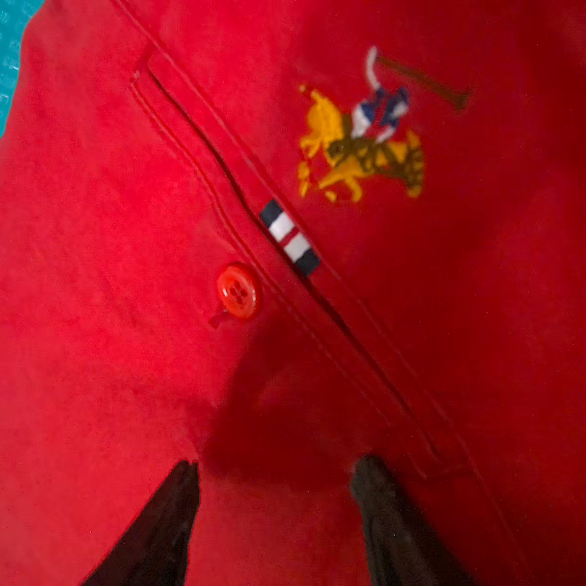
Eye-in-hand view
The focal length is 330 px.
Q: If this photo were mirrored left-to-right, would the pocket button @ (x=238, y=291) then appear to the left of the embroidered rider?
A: no
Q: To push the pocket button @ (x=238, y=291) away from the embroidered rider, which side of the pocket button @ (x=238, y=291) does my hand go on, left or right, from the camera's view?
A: right
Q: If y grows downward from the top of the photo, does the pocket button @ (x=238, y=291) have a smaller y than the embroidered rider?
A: no
